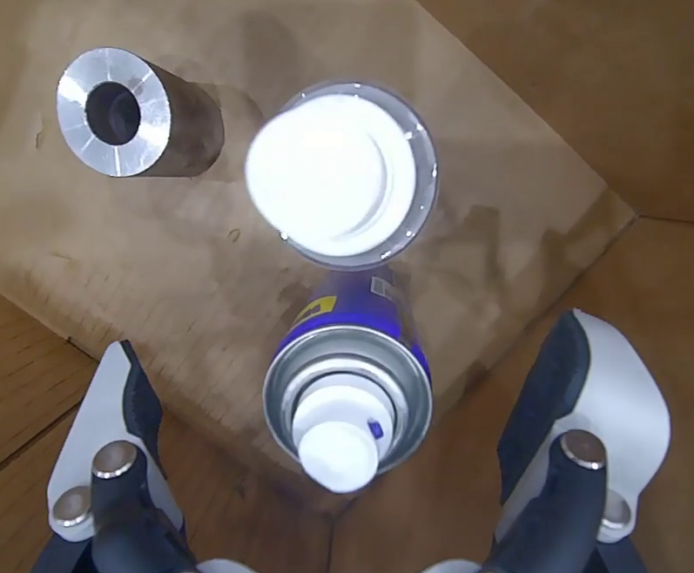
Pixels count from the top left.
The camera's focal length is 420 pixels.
the short metal cylinder at column 131, row 123 or the surface at column 180, row 52 nearer camera = short metal cylinder at column 131, row 123
the surface at column 103, row 510 distance from lens (cm) = 7.3
Euclidean distance the surface at column 103, row 510 to the short metal cylinder at column 131, row 123 (cm) = 13.0
the surface at column 451, row 51 behind the surface at column 647, row 402 (depth) (cm) = 9.3
measured depth of the surface at column 125, row 192 (cm) = 19.7
the surface at column 205, row 381 range from camera (cm) = 22.1
viewer distance to the surface at column 480, row 239 (cm) = 19.1
